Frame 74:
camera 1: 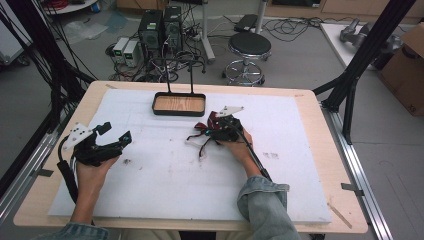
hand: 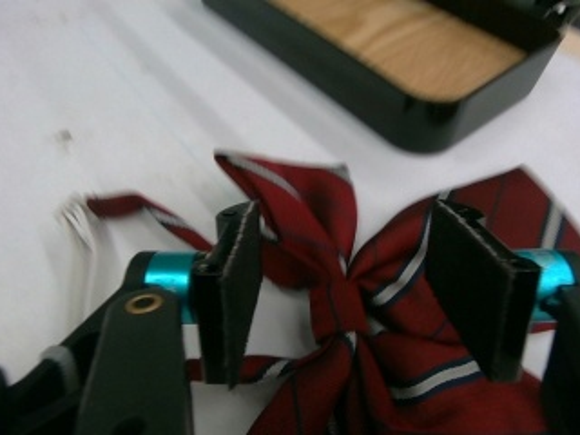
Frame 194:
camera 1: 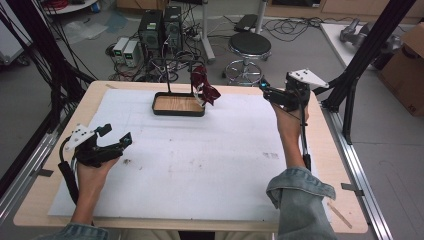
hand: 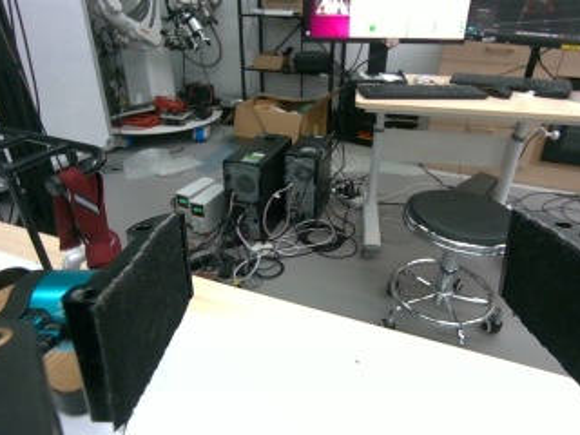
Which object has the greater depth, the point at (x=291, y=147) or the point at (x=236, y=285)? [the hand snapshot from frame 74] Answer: The point at (x=291, y=147).
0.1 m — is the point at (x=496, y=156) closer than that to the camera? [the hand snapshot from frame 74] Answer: No.
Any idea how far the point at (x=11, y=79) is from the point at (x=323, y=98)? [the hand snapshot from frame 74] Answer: About 0.164 m.
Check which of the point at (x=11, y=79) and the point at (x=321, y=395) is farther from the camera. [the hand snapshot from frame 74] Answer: The point at (x=11, y=79).
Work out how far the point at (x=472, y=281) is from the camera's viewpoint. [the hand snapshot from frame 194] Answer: About 1.461 m.
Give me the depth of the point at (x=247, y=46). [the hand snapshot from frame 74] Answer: About 0.226 m.
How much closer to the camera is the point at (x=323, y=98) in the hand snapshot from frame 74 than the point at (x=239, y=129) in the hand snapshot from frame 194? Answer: 2.566 m.
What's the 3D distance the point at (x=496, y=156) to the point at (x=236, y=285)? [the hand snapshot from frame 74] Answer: About 0.142 m.
